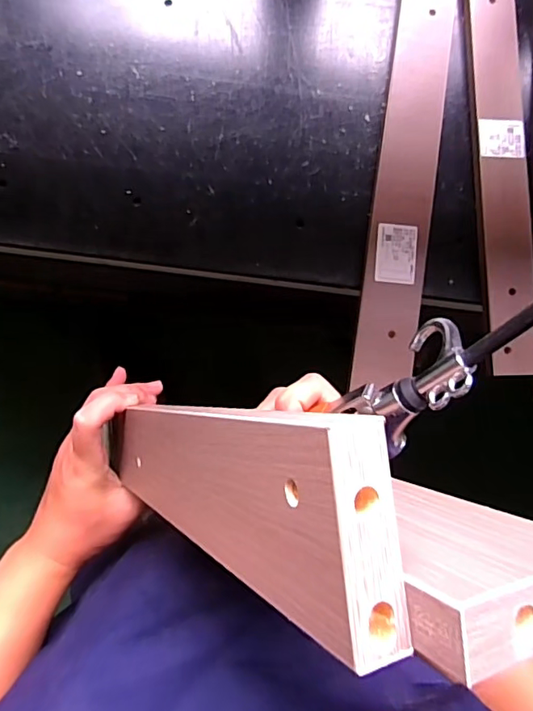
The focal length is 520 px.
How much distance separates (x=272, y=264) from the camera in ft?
1.776

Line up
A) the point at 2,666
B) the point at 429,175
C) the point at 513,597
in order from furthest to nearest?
1. the point at 429,175
2. the point at 2,666
3. the point at 513,597

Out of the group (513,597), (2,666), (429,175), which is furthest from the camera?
(429,175)

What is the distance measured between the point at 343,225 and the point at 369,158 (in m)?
0.081

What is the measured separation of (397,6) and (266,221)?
29.2 cm

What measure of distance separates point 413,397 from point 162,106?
0.444 m

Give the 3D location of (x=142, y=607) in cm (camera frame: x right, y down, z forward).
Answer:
(-7.2, 14.5, 32.3)

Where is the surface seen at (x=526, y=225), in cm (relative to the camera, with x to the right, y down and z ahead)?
(27.4, -13.9, 53.7)

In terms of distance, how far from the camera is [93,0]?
0.548 m

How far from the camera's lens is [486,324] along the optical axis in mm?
538

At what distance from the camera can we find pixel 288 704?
0.243m

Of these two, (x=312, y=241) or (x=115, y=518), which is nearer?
(x=115, y=518)

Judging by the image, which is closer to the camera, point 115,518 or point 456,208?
point 115,518

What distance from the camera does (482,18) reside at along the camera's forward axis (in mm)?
540

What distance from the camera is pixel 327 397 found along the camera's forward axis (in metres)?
0.318

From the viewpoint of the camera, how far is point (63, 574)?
1.312ft

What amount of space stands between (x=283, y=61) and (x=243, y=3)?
0.081m

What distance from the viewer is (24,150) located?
1.750 ft

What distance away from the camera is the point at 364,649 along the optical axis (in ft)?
0.441

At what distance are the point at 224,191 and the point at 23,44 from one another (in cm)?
27.8

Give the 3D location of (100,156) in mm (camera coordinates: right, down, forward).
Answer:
(-176, -215, 537)

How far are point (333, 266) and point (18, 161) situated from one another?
1.145 feet

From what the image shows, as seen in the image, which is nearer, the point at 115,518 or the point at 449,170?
the point at 115,518
